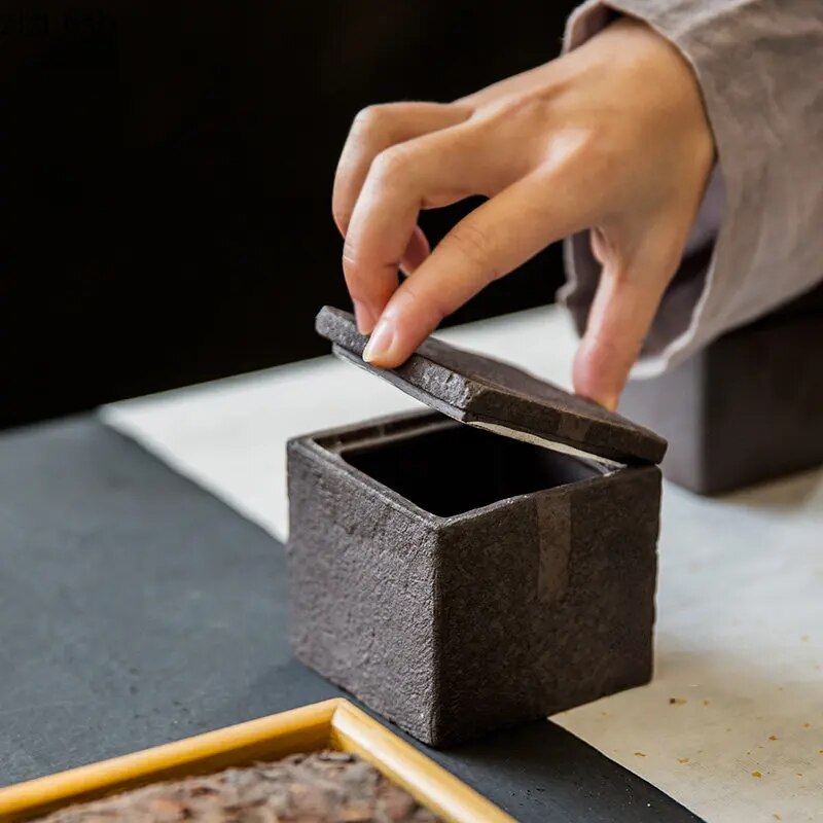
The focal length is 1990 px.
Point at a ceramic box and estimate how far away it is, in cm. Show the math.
Position in the image: (472, 547)
Opposite edges: (306, 436), (648, 674)
Apparent span = √((648 - 306)² + (674 - 436)²) = 417 px
Actual span ≈ 11.9 cm
Depth = focal length · actual span / apparent span = 1990 · 11.9 / 417 = 56.8 cm
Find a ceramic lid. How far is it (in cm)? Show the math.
Position in the image: (498, 398)
Opposite edges: (316, 327), (662, 457)
Apparent span = √((662 - 316)² + (457 - 327)²) = 370 px
Actual span ≈ 10.4 cm
Depth = focal length · actual span / apparent span = 1990 · 10.4 / 370 = 55.9 cm
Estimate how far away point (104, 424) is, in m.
0.801
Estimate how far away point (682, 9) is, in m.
0.642
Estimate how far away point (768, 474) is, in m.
0.729
